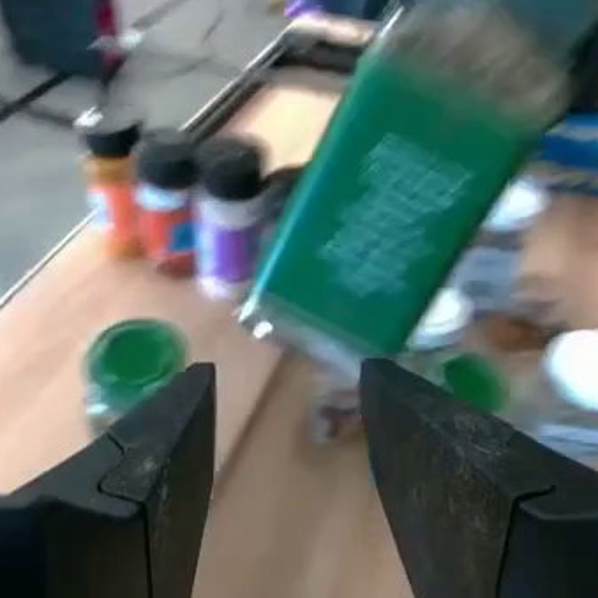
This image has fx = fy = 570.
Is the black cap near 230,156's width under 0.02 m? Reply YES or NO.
NO
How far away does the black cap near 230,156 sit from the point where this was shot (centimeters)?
34.4 cm
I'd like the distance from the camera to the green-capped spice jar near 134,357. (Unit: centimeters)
24.7 cm
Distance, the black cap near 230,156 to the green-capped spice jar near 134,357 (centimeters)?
15.1 cm
